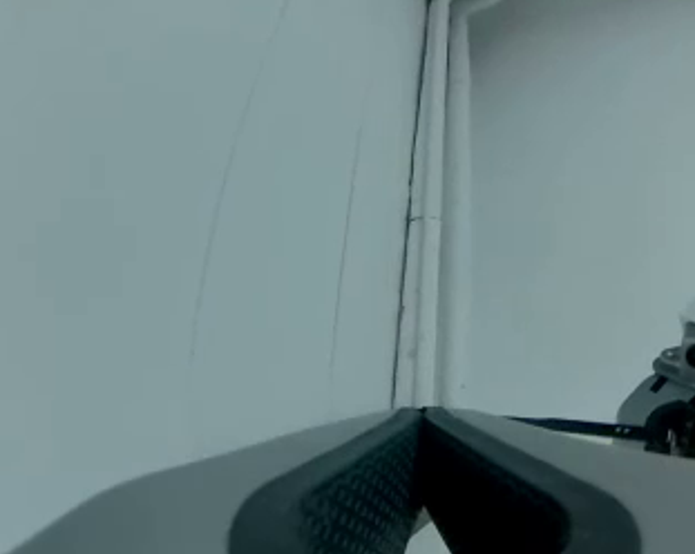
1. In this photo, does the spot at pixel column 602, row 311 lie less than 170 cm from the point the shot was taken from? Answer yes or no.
Yes.
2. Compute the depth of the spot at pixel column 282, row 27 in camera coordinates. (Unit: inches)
~25.6 in.
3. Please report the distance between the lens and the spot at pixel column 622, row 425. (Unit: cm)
~16.7 cm.
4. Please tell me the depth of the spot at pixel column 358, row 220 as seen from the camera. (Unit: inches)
~32.8 in.
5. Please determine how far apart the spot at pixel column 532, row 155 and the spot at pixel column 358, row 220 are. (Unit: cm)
~68.3 cm.
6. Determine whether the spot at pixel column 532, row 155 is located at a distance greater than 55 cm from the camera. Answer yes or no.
Yes.
